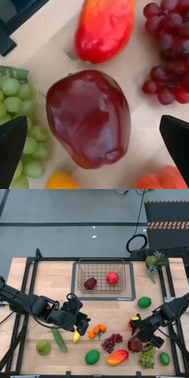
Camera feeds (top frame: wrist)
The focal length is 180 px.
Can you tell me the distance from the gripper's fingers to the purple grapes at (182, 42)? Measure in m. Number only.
0.131
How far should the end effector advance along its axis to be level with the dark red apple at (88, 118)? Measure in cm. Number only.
3.9
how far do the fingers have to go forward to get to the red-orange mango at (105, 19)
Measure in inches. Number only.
4.0
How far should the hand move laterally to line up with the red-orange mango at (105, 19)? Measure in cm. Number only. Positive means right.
1.9
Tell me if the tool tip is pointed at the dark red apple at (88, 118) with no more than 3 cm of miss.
Yep.
